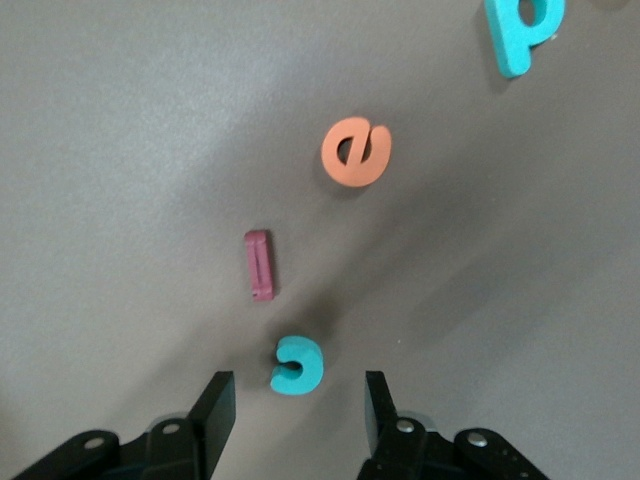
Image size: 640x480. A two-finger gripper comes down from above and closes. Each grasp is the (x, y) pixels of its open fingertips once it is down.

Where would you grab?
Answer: [[348, 212], [359, 87]]

